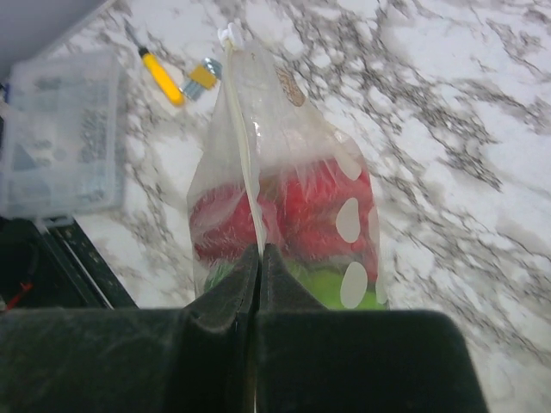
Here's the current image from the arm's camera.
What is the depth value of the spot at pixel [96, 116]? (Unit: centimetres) 41.7 centimetres
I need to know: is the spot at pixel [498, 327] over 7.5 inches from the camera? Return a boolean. true
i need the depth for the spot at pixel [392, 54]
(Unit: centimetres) 41.5 centimetres
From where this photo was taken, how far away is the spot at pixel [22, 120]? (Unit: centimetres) 42.9 centimetres
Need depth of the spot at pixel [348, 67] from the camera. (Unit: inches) 16.4 inches
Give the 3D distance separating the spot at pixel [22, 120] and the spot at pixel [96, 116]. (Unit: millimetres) 103 millimetres
